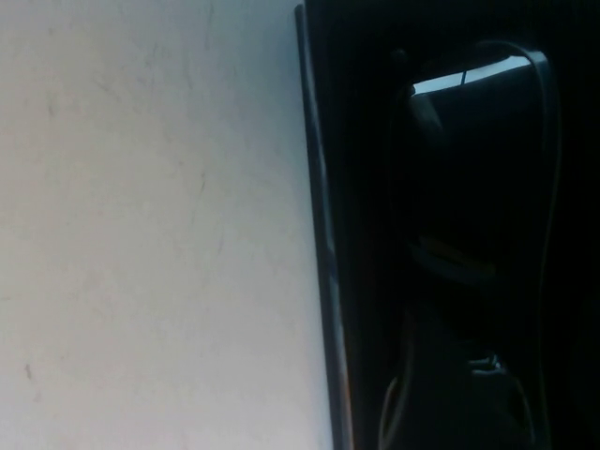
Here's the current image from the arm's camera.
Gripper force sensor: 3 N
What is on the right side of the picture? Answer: A shiny black object
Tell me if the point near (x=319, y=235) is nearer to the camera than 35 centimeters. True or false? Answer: True.
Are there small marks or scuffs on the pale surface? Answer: Yes, the pale surface has several small dark marks on it.
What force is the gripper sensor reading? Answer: 3 N
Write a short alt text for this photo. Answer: A dim, blurry close-up of a pale, lightly marked surface beside a glossy black object with reflections.
